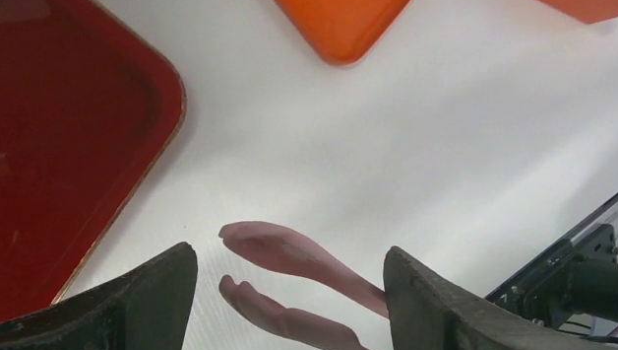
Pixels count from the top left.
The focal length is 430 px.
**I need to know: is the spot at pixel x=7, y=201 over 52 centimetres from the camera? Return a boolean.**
false

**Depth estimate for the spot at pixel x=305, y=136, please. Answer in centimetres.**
The camera is 30.4 centimetres from the spot at pixel x=305, y=136.

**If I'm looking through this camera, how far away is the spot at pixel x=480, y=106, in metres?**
I'd estimate 0.403 metres.

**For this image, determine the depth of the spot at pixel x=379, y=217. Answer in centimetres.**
Its depth is about 34.1 centimetres.

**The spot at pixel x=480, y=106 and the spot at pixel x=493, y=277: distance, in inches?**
Roughly 6.6 inches in a straight line.

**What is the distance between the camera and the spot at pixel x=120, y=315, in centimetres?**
Its depth is about 8.6 centimetres.

